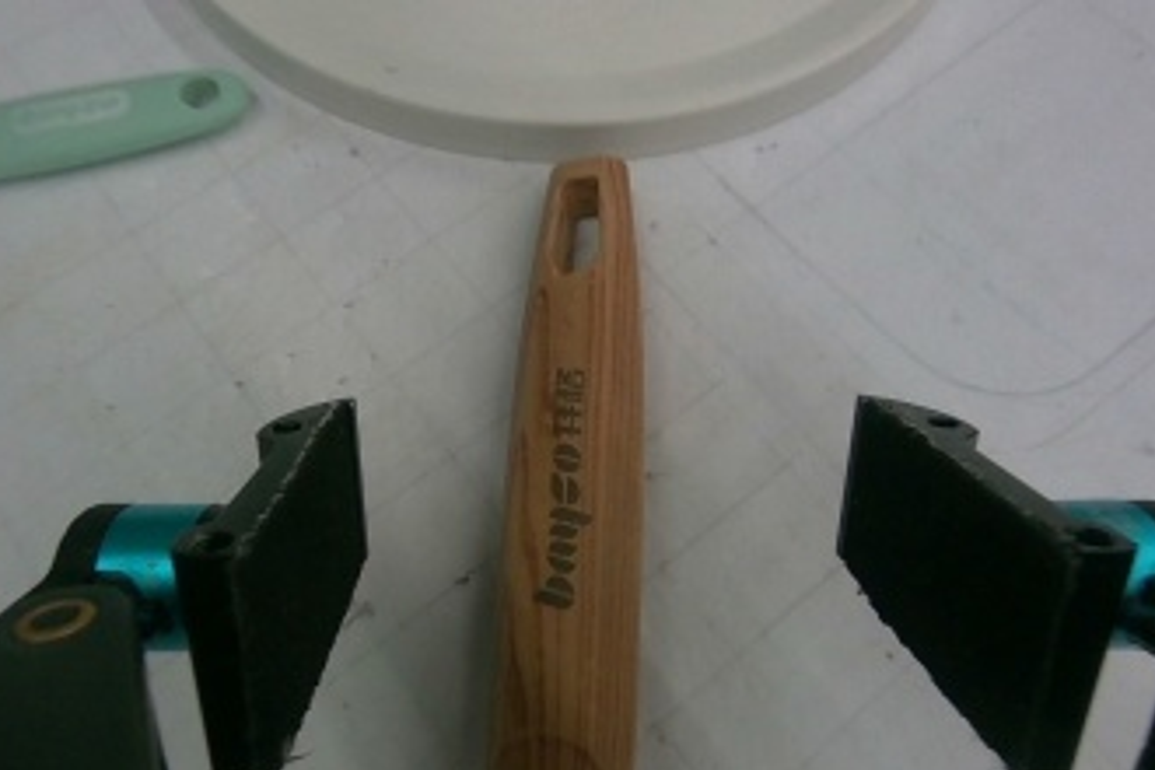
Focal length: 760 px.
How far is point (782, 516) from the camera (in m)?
0.137
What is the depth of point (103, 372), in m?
0.145
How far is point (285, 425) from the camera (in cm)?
9.2
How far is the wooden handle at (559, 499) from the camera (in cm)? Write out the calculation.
Physical size ≈ 2.1 cm
Opposite edges: (508, 496), (641, 504)
Size in pixels = sqrt((641 - 508)^2 + (504 - 496)^2) = 133 px
Depth = focal length * physical size / size in pixels = 760 * 2.1 / 133 = 12.0 cm
